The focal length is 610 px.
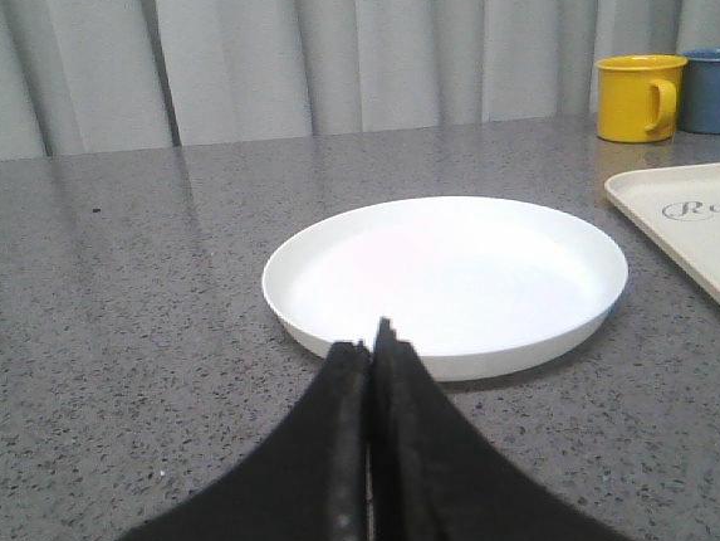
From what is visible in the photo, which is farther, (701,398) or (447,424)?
(701,398)

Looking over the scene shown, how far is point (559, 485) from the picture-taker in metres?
0.206

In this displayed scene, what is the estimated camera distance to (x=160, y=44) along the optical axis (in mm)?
683

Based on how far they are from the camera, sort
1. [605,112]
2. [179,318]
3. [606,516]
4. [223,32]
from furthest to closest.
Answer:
[223,32] → [605,112] → [179,318] → [606,516]

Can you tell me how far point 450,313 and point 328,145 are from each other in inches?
15.36

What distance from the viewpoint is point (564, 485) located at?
0.676 feet

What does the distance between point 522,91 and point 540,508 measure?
674 millimetres

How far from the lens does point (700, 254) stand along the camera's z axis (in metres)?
0.343

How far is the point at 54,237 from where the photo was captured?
0.473 meters

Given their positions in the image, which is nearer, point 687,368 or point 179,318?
point 687,368

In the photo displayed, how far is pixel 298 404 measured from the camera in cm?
9.5

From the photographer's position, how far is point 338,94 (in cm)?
69.4

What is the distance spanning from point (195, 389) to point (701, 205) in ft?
1.114

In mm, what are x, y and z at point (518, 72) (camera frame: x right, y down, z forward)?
(175, -219, 672)

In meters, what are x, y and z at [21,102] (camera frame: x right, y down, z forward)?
(-0.372, -0.185, 0.687)

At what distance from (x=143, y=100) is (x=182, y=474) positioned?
0.558 meters

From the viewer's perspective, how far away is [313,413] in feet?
0.298

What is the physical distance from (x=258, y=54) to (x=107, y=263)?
1.112 feet

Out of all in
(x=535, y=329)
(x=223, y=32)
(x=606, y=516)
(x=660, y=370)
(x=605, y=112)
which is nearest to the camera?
(x=606, y=516)

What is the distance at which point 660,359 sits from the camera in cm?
26.3

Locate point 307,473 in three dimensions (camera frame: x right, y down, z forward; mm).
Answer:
(-6, 24, 74)

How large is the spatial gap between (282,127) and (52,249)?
12.49 inches

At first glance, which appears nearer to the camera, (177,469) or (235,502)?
(235,502)
